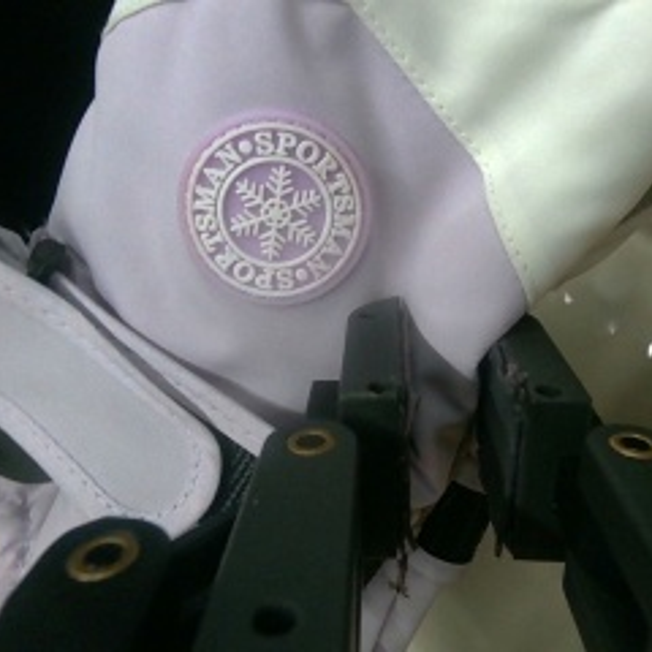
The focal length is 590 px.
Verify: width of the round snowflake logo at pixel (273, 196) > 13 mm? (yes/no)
yes
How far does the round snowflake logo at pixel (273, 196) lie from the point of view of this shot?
94 mm
